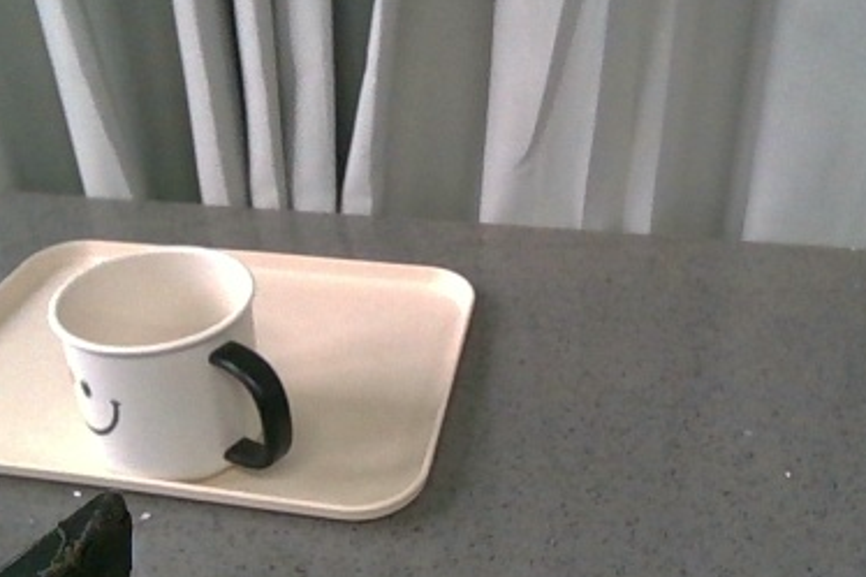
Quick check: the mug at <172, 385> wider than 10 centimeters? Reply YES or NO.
NO
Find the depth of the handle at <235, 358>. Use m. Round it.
0.42
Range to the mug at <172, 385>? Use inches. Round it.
16
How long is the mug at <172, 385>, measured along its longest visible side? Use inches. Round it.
5
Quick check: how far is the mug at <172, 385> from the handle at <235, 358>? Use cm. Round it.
3
